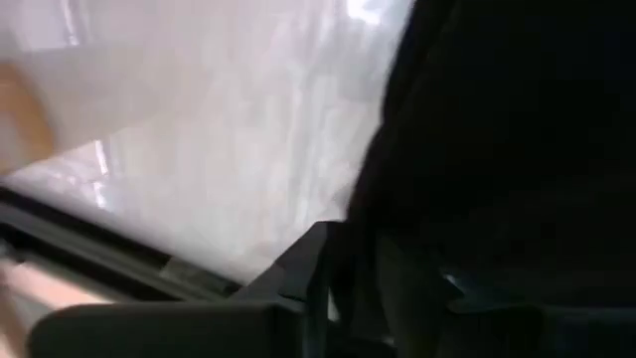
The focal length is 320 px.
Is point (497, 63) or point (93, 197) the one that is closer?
point (497, 63)

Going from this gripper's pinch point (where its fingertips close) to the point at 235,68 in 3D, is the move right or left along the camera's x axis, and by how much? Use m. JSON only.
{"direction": "left", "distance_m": 0.049}

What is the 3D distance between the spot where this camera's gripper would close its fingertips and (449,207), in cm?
6.1

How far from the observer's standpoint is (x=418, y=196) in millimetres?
148

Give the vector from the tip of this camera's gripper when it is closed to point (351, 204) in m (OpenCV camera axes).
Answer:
(0.005, -0.008, 0.053)

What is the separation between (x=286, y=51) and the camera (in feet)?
0.449

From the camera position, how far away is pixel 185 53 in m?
0.151

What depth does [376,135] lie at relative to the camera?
0.147 meters

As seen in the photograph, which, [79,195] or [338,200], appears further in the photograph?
[79,195]

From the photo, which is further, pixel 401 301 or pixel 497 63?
pixel 497 63

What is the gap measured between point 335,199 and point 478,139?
69mm

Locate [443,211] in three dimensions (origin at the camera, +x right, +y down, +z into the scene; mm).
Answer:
(56, 13, 147)

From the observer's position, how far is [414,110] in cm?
13.4

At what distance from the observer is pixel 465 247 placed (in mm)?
151

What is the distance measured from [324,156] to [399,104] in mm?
41

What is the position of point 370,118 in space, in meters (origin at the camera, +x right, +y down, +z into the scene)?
(0.022, -0.028, 0.142)

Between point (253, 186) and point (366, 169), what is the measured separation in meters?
0.061

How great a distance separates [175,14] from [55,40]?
79 mm

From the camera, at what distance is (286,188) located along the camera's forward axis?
168 mm

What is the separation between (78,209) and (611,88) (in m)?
0.310

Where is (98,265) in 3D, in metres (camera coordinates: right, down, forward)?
(-0.159, 0.059, 0.228)

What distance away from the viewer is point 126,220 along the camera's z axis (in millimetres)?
222

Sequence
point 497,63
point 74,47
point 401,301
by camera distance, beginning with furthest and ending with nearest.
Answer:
point 74,47 > point 497,63 > point 401,301

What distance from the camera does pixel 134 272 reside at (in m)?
0.219

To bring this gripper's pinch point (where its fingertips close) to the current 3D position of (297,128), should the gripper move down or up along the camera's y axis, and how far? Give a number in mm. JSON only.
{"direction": "up", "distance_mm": 44}

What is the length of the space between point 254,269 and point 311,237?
0.409 feet

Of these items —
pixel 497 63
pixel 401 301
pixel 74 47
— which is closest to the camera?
pixel 401 301
